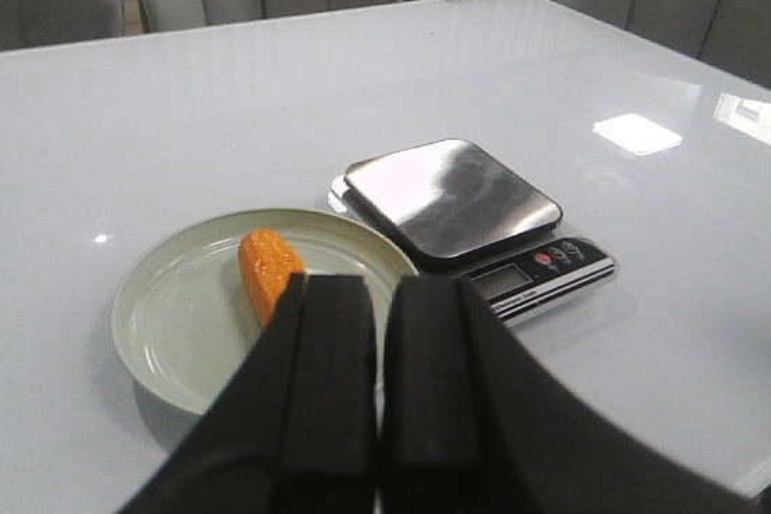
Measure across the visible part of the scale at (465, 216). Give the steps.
Real size ≈ 19.9 cm
Edge pixels: (379, 156), (573, 297)
Apparent size = √((573 - 379)² + (297 - 156)²) = 240 px
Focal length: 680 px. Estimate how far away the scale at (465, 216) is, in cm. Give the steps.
Depth = focal length · real size / apparent size = 680 · 19.9 / 240 = 56.4 cm
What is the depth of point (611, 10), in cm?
116.2
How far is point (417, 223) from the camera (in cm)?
50.5
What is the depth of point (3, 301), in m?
0.460
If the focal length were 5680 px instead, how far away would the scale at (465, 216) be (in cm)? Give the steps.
Depth = focal length · real size / apparent size = 5680 · 19.9 / 240 = 471.0 cm
